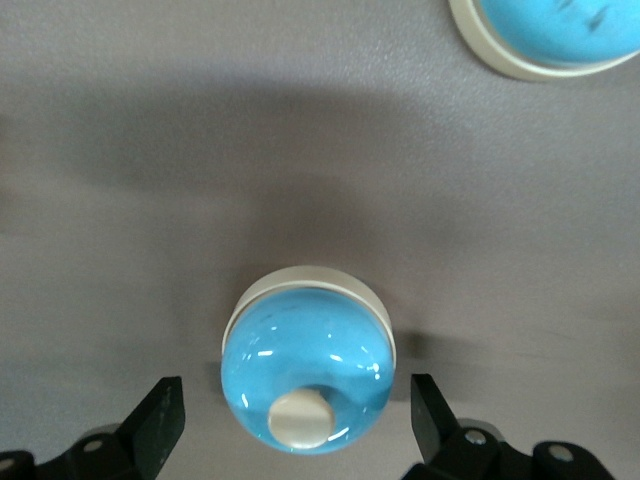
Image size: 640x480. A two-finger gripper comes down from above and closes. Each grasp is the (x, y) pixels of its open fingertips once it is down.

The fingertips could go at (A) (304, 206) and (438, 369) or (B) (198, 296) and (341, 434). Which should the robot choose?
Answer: B

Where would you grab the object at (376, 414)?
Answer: [[198, 332], [421, 361]]

